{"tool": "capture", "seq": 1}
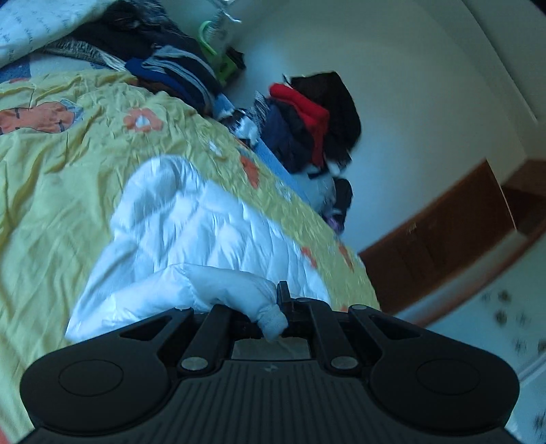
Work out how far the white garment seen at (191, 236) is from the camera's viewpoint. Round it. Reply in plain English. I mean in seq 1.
Its depth is about 36 centimeters.
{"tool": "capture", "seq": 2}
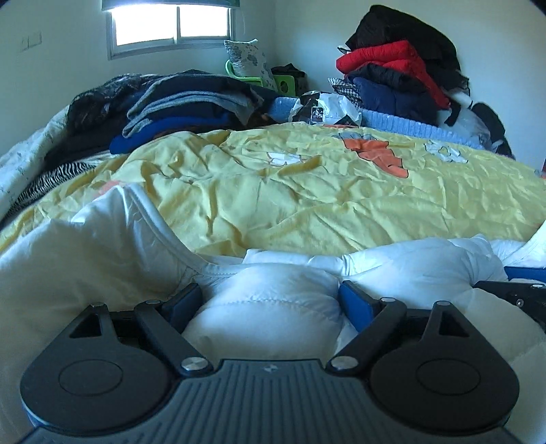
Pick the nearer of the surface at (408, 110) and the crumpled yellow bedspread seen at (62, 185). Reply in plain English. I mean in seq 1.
the crumpled yellow bedspread seen at (62, 185)
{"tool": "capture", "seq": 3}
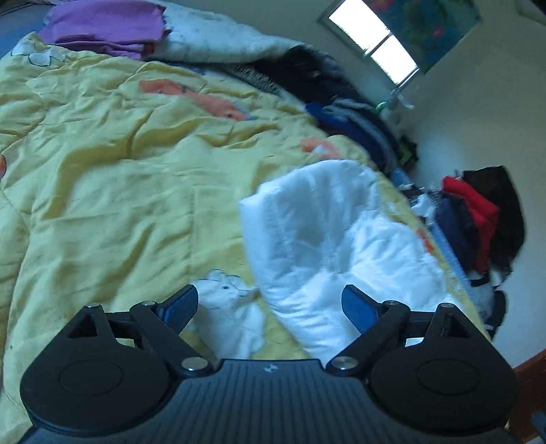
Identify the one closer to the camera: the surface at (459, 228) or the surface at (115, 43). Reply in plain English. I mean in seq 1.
That would be the surface at (115, 43).
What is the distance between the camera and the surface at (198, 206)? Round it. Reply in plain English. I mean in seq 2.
Somewhere near 24 centimeters.
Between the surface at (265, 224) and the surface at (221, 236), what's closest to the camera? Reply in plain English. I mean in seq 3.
The surface at (265, 224), by the look of it.
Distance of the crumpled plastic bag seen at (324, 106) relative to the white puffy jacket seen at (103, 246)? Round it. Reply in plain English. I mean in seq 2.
The distance is about 61 centimeters.
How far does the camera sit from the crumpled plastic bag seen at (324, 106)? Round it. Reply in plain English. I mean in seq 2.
About 58 centimeters.
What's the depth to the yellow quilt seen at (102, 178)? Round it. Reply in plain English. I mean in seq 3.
17 centimeters from the camera.
